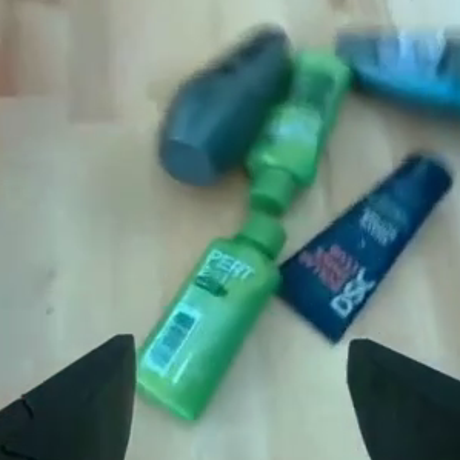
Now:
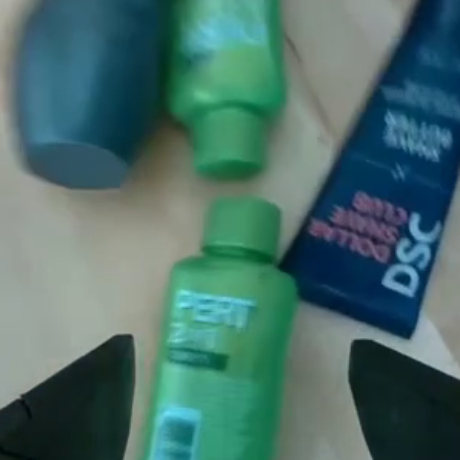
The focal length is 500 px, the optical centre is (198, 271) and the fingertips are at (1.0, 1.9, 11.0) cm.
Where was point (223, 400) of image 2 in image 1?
[217, 312]
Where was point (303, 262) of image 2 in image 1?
[288, 273]
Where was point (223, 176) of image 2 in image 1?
[263, 207]
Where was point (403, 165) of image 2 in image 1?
[366, 240]
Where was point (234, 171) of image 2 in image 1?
[270, 206]
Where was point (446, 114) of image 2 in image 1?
[399, 222]
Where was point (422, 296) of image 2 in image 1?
[350, 325]
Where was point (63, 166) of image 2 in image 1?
[178, 160]
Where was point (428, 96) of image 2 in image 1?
[392, 209]
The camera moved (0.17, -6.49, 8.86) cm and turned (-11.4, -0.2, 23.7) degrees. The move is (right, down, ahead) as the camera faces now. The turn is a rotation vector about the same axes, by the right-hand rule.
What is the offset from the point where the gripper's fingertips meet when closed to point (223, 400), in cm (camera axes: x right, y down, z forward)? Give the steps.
In image 1: (217, 312)
Lens distortion: small
Without the rotation = (217, 312) rotated by (11.4, 0.2, -23.7) degrees = (213, 203)
Shift in y = 203 - 400 = -197 px
Pixels from centre = 203 - 271 = -68 px
Depth = (focal length · move down - pixels from centre · move ahead) / shift = (500 · (-6.49) - (-68) · 8.86) / (-197) = (-3245 - (-602.48)) / (-197) = -2642.52 / (-197) = 13.4 cm
Right of the camera = (x - centre x) · depth / focal length = (223 - 198) · 13.4 / 500 = 0.7 cm
Down from the camera = (y - centre y) · depth / focal length = (400 - 271) · 13.4 / 500 = 3.5 cm
Offset = (right, down, depth) - fingertips = (0.7, 3.5, 13.4) - (1.0, 1.9, 11.0) = (-0.3, 1.6, 2.4) cm
Between the fingers? no
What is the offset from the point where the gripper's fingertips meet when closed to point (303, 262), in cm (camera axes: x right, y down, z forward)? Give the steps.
In image 1: (288, 273)
Lens distortion: small
Without the rotation = (288, 273) rotated by (11.4, 0.2, -23.7) degrees = (264, 137)
Shift in y = 137 - 262 = -125 px
Pixels from centre = 137 - 271 = -134 px
Depth = (focal length · move down - pixels from centre · move ahead) / shift = (500 · (-6.49) - (-134) · 8.86) / (-125) = (-3245 - (-1187.24)) / (-125) = -2057.76 / (-125) = 16.5 cm
Right of the camera = (x - centre x) · depth / focal length = (303 - 198) · 16.5 / 500 = 3.5 cm
Down from the camera = (y - centre y) · depth / focal length = (262 - 271) · 16.5 / 500 = -0.3 cm
Offset = (right, down, depth) - fingertips = (3.5, -0.3, 16.5) - (1.0, 1.9, 11.0) = (2.5, -2.2, 5.5) cm
Between the fingers? no
